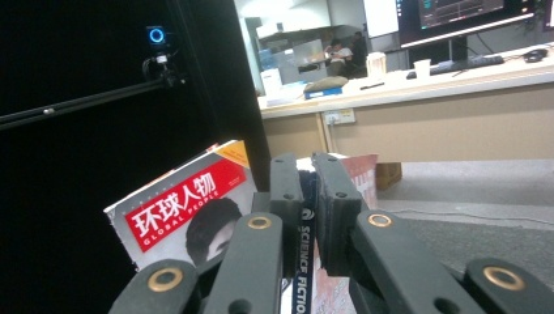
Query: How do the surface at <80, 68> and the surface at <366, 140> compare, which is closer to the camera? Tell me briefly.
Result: Pretty sure it's the surface at <80, 68>.
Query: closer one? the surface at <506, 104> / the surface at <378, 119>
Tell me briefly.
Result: The surface at <506, 104>, I think.
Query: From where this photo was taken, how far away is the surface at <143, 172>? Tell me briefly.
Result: It's roughly 1.25 m from the lens.
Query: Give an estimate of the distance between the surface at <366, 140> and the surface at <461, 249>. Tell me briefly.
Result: Close to 0.70 m.
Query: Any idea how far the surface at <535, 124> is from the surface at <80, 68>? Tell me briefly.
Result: Straight line: 1.86 m.
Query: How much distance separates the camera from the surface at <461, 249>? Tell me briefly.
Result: The surface at <461, 249> sits about 1.33 m away.
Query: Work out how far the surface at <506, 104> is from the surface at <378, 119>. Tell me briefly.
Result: Approximately 0.54 m.
